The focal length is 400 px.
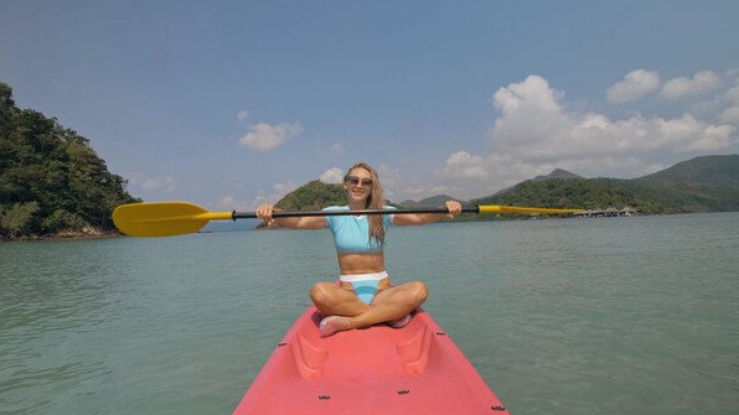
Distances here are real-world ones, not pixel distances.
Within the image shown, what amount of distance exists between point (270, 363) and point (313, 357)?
38 cm

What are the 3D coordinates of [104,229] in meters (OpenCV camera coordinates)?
(-46.43, 3.91, 71.34)

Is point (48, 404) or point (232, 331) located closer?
point (48, 404)

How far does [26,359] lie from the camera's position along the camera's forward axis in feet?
19.7

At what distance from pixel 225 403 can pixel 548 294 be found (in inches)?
322

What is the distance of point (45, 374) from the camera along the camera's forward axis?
17.6ft

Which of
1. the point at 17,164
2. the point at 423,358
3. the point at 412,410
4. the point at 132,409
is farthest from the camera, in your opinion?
the point at 17,164

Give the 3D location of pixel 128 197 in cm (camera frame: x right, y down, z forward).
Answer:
(-4692, -194, 7906)

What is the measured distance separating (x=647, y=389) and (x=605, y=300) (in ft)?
16.9

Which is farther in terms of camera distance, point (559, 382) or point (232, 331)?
point (232, 331)

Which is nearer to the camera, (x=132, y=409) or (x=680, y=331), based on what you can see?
(x=132, y=409)

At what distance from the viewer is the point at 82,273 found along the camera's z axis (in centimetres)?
1825

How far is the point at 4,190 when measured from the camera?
54.5 m

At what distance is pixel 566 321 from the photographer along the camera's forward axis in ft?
23.6

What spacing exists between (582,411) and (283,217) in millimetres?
3591

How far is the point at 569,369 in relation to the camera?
4.87m

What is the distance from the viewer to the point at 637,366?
4931 millimetres

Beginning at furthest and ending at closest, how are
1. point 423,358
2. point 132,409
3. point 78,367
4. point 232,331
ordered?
point 232,331, point 78,367, point 132,409, point 423,358

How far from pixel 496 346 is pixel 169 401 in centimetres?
432

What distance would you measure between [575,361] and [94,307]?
35.5ft

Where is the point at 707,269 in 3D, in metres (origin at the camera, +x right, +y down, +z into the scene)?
(10.95, 2.01, 12.99)

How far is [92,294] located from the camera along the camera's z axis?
1245cm

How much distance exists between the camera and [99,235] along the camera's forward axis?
2712 inches
